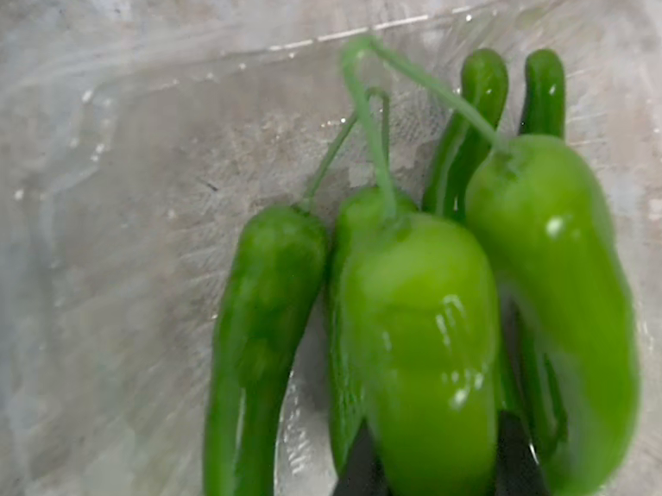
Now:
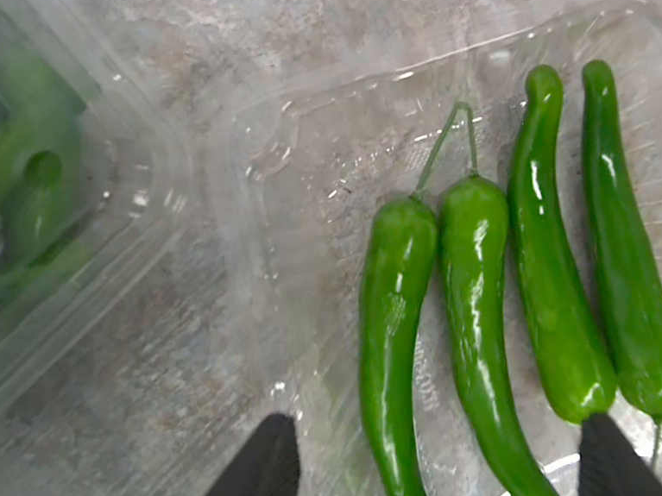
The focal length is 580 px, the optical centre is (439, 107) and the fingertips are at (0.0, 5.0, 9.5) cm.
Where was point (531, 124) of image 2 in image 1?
[462, 120]
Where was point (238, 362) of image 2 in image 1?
[40, 410]
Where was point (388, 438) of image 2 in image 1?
out of view
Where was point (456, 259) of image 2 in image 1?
[345, 293]
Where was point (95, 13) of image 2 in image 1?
out of view
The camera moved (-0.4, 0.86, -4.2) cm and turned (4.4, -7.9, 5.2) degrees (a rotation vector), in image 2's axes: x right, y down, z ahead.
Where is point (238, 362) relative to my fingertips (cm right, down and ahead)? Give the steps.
Match in image 1: (40, 410)
Lens distortion: small
With the camera's turn undone = (40, 410) rotated by (-4.4, 7.9, -5.2) degrees = (163, 473)
Shift in y = 473 - 362 = 111 px
Pixels from centre = 473 - 107 = 366 px
Depth = (focal length × move down - pixels from centre × move ahead) / shift = (580 × 0.86 - 366 × (-4.2)) / 111 = (498.8 - (-1537.2)) / 111 = 2036 / 111 = 18.3 cm
Right of the camera ≈ -6.4 cm
Down from the camera ≈ 7.6 cm
From the fingertips = (right, down, depth) - fingertips = (-6.4, 7.6, 18.3) - (0.0, 5.0, 9.5) = (-6.4, 2.6, 8.8) cm
Between the fingers? no
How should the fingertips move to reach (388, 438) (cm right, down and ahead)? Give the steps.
Match in image 1: out of view, so can't triangulate
Depth by eye ≈ 16.9 cm
Right of the camera ≈ -1.5 cm
Down from the camera ≈ 9.0 cm
From the fingertips = (right, down, depth) - fingertips = (-1.5, 9.0, 16.9) - (0.0, 5.0, 9.5) = (-1.5, 4.0, 7.4) cm
Between the fingers? no
